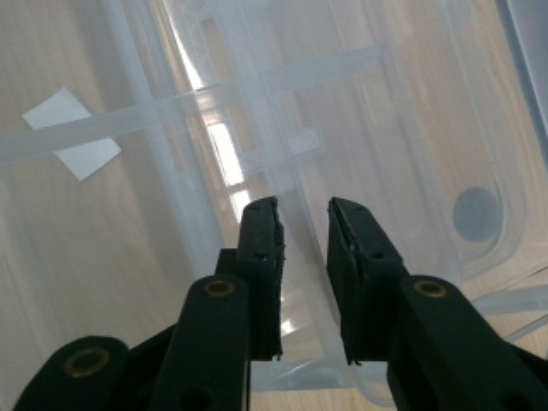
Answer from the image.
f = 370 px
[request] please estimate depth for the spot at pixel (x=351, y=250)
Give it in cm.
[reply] 8.6
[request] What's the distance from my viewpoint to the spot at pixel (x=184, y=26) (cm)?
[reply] 25.2
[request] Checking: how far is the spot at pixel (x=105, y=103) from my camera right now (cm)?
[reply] 23.6
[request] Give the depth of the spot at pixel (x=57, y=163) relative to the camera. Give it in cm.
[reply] 22.7
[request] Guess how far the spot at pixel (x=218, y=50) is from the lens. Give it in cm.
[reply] 25.8
